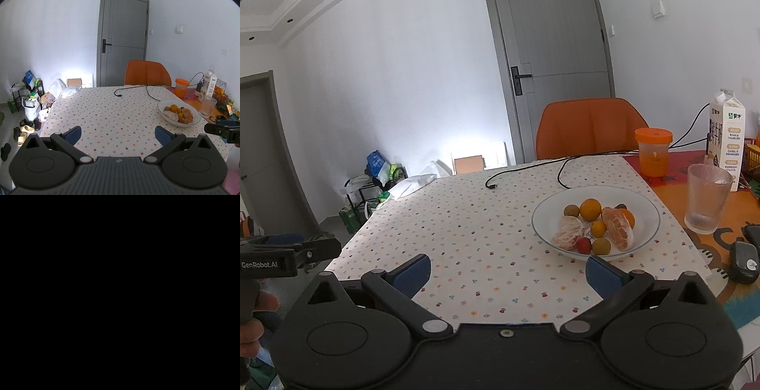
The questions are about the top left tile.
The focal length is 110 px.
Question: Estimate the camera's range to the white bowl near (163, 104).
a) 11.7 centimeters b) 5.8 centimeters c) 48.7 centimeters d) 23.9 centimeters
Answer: c

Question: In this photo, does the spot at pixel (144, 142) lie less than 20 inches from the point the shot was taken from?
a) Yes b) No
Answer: a

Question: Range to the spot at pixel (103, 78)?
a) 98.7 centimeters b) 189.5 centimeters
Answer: b

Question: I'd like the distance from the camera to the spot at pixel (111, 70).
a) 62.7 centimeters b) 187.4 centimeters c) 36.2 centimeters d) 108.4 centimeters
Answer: b

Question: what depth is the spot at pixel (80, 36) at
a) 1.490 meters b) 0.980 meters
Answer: a

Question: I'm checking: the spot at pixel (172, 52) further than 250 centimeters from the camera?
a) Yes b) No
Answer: b

